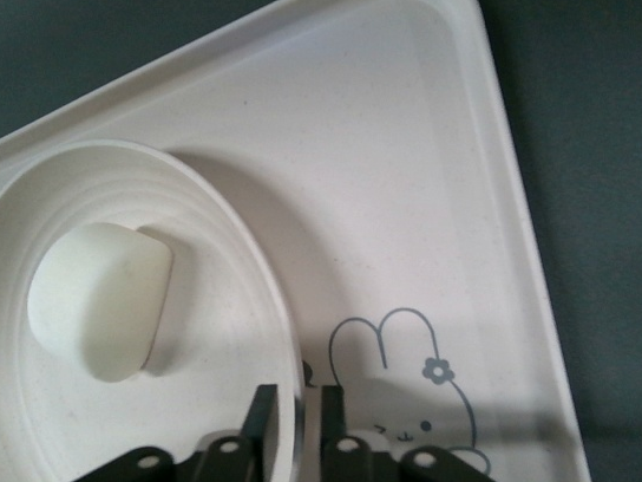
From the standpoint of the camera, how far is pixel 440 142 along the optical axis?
15.8cm

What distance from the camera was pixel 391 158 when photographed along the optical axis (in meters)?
0.165

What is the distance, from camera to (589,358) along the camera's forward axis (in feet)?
0.464

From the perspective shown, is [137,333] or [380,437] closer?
[380,437]

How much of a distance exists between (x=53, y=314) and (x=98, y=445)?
84 mm

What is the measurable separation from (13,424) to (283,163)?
0.192 m

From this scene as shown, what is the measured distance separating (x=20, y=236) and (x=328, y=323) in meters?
0.161

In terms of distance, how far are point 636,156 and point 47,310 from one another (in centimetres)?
20.5

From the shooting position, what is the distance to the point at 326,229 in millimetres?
174

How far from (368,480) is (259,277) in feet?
0.309

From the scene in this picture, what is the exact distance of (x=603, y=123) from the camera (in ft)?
0.467

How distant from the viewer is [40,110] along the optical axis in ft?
0.784

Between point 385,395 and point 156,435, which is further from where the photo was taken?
point 156,435

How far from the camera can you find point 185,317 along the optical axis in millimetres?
194

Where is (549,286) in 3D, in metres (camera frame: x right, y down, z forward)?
(0.074, 0.015, 0.147)

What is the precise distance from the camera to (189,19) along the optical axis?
0.205 metres

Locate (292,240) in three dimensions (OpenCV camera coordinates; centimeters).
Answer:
(-1.1, 0.0, 17.9)

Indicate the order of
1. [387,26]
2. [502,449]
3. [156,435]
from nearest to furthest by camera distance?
[502,449]
[387,26]
[156,435]

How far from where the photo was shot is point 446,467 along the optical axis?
0.106 m

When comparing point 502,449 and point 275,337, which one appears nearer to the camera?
point 502,449

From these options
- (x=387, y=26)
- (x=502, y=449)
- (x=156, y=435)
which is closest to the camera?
(x=502, y=449)

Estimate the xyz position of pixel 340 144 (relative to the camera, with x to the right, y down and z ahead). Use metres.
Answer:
(0.007, -0.036, 0.173)
